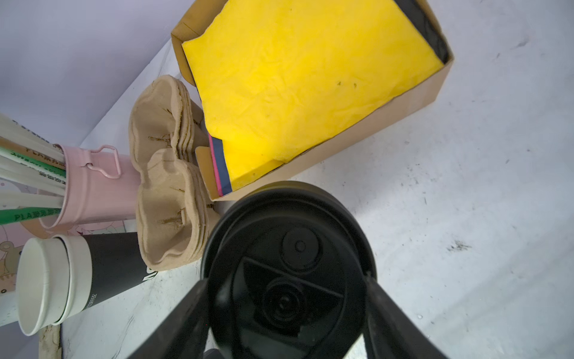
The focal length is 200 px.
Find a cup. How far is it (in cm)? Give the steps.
Position in the image: (76, 269)
Opposite edges: (56, 235), (91, 306)
Span in the image = sqrt((91 - 56)**2 + (306 - 235)**2) = 79 px
Physical span ~ 8.2 cm
Depth = focal length * physical span / span in the image = 200 * 8.2 / 79 = 20.8 cm
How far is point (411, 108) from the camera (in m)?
0.157
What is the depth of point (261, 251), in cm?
8.8
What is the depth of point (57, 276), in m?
0.192
